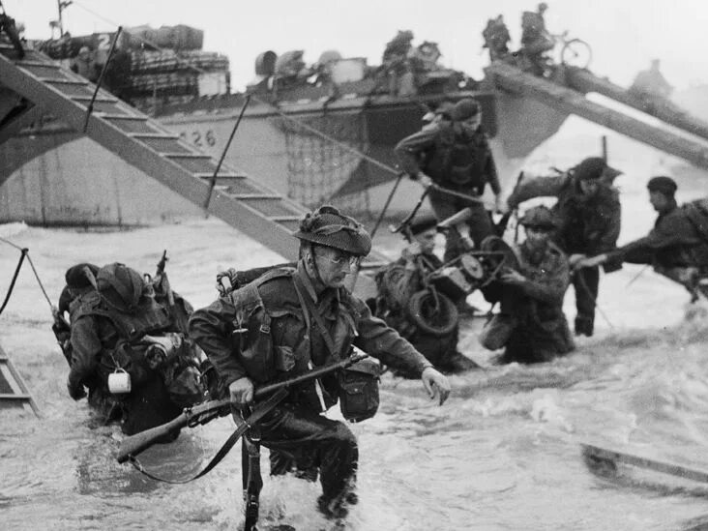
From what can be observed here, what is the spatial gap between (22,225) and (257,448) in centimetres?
1902

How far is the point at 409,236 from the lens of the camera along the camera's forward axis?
1035 centimetres

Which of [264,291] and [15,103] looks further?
[15,103]

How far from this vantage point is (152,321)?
7220 mm

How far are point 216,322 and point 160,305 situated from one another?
258cm

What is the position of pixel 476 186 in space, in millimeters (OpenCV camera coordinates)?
(1270, -824, 12033)

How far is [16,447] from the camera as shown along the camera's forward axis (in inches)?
304

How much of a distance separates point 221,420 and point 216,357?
12.9ft

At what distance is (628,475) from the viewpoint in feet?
21.7

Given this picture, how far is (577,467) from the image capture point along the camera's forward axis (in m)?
6.88

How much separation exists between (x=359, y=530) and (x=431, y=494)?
95cm

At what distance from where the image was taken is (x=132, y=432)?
23.5 feet

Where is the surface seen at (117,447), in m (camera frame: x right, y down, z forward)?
(-1.56, 1.20, 7.62)

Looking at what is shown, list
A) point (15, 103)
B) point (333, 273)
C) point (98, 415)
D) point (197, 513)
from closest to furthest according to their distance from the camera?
point (333, 273) → point (197, 513) → point (98, 415) → point (15, 103)

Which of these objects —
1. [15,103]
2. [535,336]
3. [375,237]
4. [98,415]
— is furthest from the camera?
[375,237]

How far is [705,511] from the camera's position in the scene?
5.78 metres

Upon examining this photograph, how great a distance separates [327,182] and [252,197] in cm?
1024

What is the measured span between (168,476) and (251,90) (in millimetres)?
14912

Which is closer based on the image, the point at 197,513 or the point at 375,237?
the point at 197,513

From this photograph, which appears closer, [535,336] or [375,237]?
[535,336]

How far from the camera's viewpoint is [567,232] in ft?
38.4

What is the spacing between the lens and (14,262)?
859 inches

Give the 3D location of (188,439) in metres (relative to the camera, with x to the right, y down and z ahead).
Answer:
(-1.14, 1.19, 7.91)
